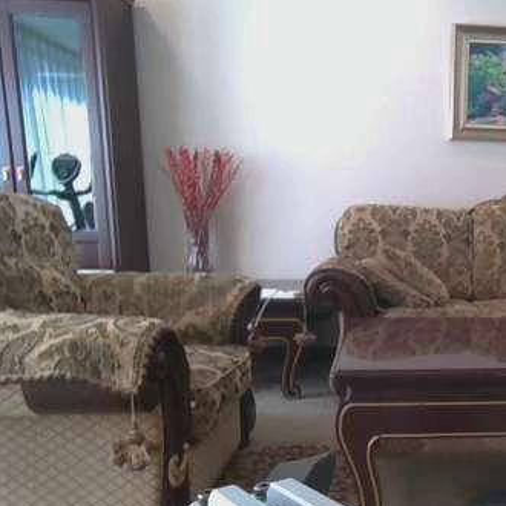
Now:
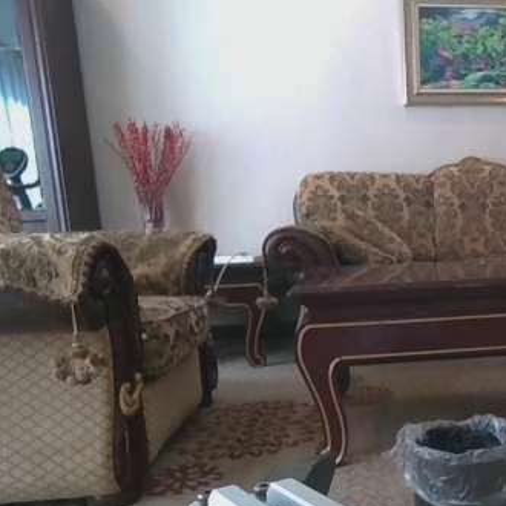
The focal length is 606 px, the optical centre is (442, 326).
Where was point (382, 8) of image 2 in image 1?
[433, 43]
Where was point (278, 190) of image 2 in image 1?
[320, 216]
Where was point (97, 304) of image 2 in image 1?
[153, 386]
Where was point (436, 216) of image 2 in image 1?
[475, 254]
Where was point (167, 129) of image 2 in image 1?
[217, 154]
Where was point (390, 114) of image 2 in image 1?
[435, 147]
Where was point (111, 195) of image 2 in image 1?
[159, 215]
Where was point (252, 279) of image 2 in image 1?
[292, 315]
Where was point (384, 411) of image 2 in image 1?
[415, 469]
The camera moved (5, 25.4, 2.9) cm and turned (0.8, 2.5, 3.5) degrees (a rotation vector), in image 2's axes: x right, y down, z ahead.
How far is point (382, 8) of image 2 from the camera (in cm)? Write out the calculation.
In image 1: (433, 43)
Lens distortion: small
With the camera's turn undone = (433, 43) rotated by (-0.8, -2.5, -3.5) degrees = (390, 54)
Disparity in y = 54 − 8 = 46 px
Pixels from centre = 54 − 326 = -272 px
Depth = (focal length × move down − pixels from centre × move ahead) ÷ disparity = (606 × 25.4 − (-272) × 2.9) ÷ 46 = (15392.4 − (-788.8)) ÷ 46 = 16181.2 ÷ 46 = 351.8 cm
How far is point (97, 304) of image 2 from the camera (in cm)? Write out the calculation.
In image 1: (153, 386)
Lens distortion: small
With the camera's turn undone = (153, 386) rotated by (-0.8, -2.5, -3.5) degrees = (124, 415)
Disparity in y = 415 − 304 = 111 px
Pixels from centre = 415 − 326 = 89 px
Depth = (focal length × move down − pixels from centre × move ahead) ÷ disparity = (606 × 25.4 − 89 × 2.9) ÷ 111 = (15392.4 − 258.1) ÷ 111 = 15134.3 ÷ 111 = 136.3 cm
